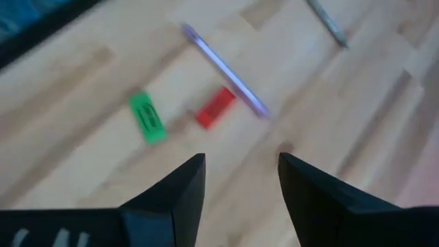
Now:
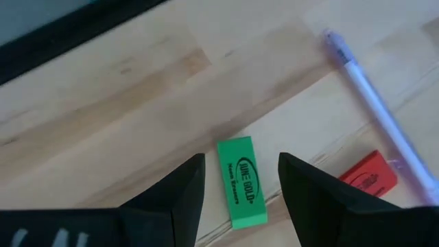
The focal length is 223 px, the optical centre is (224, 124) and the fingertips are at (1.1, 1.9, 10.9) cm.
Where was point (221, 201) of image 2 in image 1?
[138, 132]
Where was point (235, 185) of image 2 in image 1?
[144, 121]
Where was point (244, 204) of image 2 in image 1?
[152, 130]
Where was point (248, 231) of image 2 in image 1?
[157, 145]
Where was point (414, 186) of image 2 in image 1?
[248, 103]
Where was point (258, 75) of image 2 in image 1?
[146, 55]
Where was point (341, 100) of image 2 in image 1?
[199, 61]
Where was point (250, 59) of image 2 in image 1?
[140, 46]
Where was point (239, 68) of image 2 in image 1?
[134, 53]
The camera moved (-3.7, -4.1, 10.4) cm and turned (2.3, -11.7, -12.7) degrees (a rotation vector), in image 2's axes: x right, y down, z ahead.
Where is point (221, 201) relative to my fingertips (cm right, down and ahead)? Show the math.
Match in image 1: (138, 132)
Lens distortion: small
Corrected for the turn = (138, 132) rotated by (-2.3, 11.7, 12.7) degrees = (186, 127)
Parallax in y = 127 - 201 = -74 px
Pixels from centre = 127 - 124 = 3 px
Depth = (focal length · move down - pixels from centre · move ahead) / parallax = (223 · (-4.1) - 3 · 10.4) / (-74) = (-914.3 - 31.2) / (-74) = -945.5 / (-74) = 12.8 cm
Right of the camera = (x - centre x) · depth / focal length = (221 - 224) · 12.8 / 223 = -0.2 cm
Down from the camera = (y - centre y) · depth / focal length = (201 - 124) · 12.8 / 223 = 4.4 cm
Offset = (right, down, depth) - fingertips = (-0.2, 4.4, 12.8) - (1.1, 1.9, 10.9) = (-1.3, 2.5, 1.9) cm
Would closing now pinch that exact spot? no
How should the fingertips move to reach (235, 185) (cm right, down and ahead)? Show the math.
Match in image 1: (144, 121)
Lens distortion: small
Corrected for the turn = (144, 121) rotated by (-2.3, 11.7, 12.7) degrees = (194, 118)
Parallax in y = 118 - 185 = -67 px
Pixels from centre = 118 - 124 = -6 px
Depth = (focal length · move down - pixels from centre · move ahead) / parallax = (223 · (-4.1) - (-6) · 10.4) / (-67) = (-914.3 - (-62.4)) / (-67) = -851.9 / (-67) = 12.7 cm
Right of the camera = (x - centre x) · depth / focal length = (235 - 224) · 12.7 / 223 = 0.6 cm
Down from the camera = (y - centre y) · depth / focal length = (185 - 124) · 12.7 / 223 = 3.5 cm
Offset = (right, down, depth) - fingertips = (0.6, 3.5, 12.7) - (1.1, 1.9, 10.9) = (-0.5, 1.6, 1.8) cm
Would closing now pinch that exact spot? no
